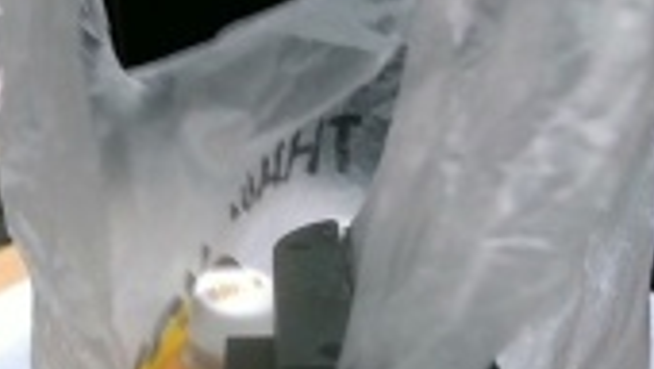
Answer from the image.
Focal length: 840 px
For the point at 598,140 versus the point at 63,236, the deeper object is the point at 63,236.
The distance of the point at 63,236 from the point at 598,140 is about 98 mm.
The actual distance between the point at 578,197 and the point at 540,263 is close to 7 mm.
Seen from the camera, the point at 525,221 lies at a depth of 83 mm.
